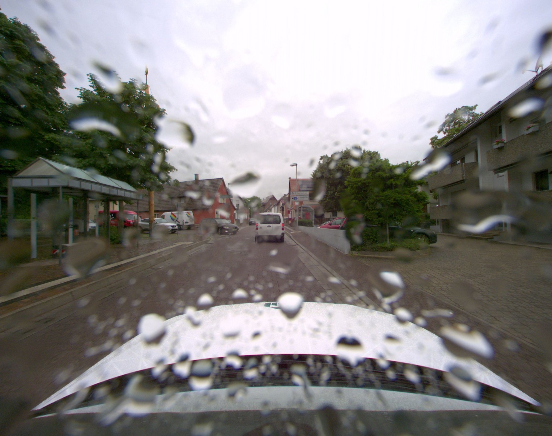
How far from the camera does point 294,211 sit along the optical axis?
123 ft

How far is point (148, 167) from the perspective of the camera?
1195 centimetres

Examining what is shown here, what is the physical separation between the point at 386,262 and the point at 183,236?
47.2 feet

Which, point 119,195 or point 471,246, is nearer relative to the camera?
point 119,195

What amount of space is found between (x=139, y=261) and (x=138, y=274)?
93cm

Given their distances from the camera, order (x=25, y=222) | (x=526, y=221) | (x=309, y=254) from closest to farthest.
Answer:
(x=309, y=254) < (x=526, y=221) < (x=25, y=222)

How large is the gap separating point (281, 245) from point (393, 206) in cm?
599

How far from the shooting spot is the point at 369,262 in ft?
22.7

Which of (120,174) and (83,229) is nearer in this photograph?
(83,229)

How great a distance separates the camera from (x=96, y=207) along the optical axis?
10.4m

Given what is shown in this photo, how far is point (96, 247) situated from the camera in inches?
401

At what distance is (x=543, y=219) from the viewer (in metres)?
11.4

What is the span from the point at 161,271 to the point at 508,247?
14.0 meters

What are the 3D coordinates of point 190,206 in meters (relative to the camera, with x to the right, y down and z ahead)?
(-13.14, -1.81, 35.32)

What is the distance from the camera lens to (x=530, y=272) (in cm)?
532

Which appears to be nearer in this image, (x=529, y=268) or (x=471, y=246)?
(x=529, y=268)

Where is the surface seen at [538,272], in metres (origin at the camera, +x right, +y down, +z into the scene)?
(6.29, 1.29, 5.38)

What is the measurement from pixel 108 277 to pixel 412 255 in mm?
9263

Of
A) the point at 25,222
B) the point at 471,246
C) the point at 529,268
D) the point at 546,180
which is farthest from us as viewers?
the point at 25,222

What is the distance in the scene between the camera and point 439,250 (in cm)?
920

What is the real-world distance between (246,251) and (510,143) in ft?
46.7

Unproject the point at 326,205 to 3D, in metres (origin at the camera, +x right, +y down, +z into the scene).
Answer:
(5.57, -1.33, 25.03)

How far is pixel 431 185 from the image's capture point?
69.7ft
